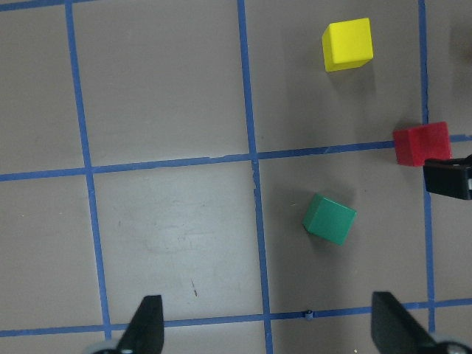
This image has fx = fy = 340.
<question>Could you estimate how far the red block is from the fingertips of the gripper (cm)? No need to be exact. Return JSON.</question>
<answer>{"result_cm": 36}</answer>
